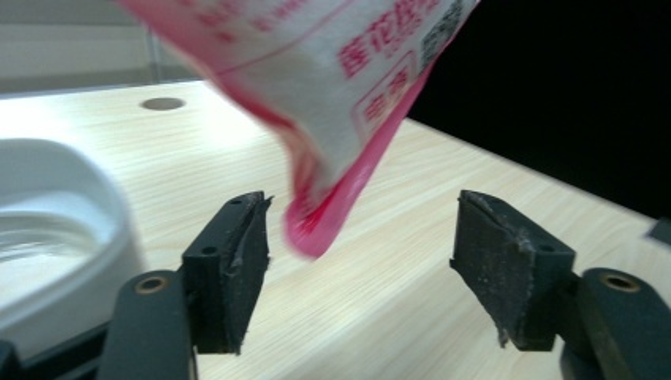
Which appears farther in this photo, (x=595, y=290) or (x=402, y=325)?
(x=402, y=325)

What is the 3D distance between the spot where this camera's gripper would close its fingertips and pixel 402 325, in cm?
9.7

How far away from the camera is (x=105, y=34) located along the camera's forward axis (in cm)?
126.9

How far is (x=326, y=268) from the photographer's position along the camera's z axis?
0.692 feet

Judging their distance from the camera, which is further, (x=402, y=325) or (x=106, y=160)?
(x=106, y=160)

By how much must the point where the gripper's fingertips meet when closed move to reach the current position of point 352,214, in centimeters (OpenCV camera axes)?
(0.3, 1.1, 14.7)

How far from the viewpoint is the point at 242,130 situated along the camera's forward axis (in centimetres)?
36.4

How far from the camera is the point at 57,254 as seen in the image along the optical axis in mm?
197

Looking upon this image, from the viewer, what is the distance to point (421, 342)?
0.570 feet

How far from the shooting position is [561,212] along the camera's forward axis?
29.2cm

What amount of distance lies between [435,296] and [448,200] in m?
0.111

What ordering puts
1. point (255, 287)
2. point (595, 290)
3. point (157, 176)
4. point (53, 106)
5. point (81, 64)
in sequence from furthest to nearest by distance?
point (81, 64) → point (53, 106) → point (157, 176) → point (255, 287) → point (595, 290)

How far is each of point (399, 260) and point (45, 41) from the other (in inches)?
59.67

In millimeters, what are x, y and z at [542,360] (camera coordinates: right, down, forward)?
(104, 86, 172)

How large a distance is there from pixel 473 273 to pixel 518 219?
0.78 inches

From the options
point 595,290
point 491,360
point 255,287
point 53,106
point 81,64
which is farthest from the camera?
point 81,64

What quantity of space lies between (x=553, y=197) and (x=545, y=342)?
287 millimetres

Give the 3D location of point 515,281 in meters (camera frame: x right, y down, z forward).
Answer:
(0.040, 0.020, 0.075)

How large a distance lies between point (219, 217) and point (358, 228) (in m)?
0.169

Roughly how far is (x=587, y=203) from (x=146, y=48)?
157.9 centimetres

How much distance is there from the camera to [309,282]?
0.656 ft

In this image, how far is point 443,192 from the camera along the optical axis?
301 millimetres

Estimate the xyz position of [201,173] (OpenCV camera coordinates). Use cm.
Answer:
(-11.2, -1.4, 28.6)

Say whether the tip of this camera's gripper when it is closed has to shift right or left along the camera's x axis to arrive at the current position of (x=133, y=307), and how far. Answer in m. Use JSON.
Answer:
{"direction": "left", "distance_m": 0.045}

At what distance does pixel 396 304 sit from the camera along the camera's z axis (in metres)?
0.192

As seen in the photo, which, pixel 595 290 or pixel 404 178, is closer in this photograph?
pixel 595 290

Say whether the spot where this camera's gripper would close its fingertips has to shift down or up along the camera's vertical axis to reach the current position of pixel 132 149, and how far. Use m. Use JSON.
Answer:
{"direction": "up", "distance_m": 0.044}
